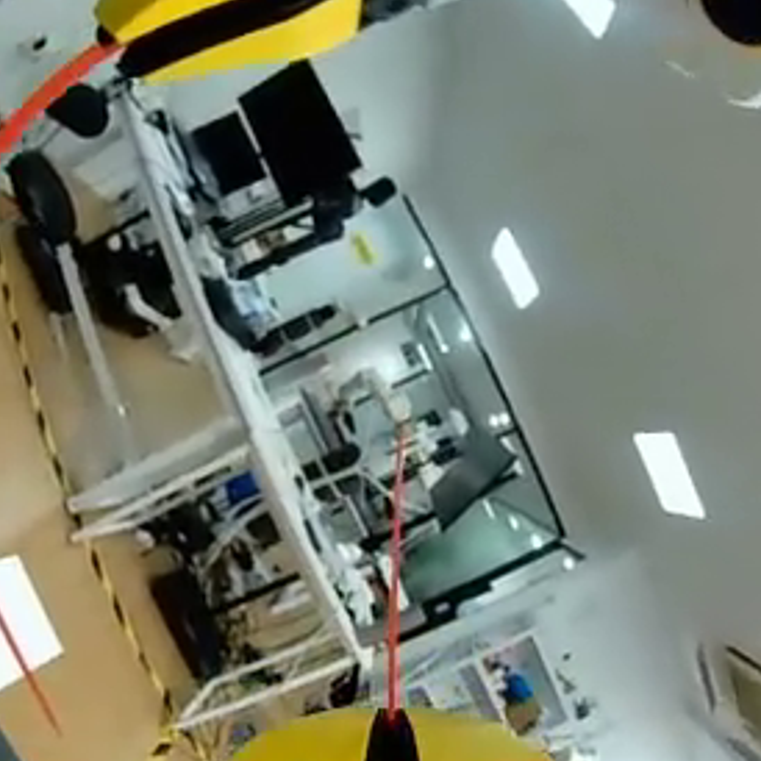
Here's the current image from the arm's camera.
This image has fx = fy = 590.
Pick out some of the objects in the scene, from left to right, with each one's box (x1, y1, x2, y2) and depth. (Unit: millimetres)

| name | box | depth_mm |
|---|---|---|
| black office chair | [6, 150, 78, 244] | 1290 |
| black office chair | [44, 86, 111, 139] | 1282 |
| white desk | [67, 89, 372, 728] | 1702 |
| black monitor | [192, 111, 267, 197] | 2170 |
| black monitor | [239, 61, 361, 206] | 2126 |
| black monitor | [430, 428, 519, 530] | 2059 |

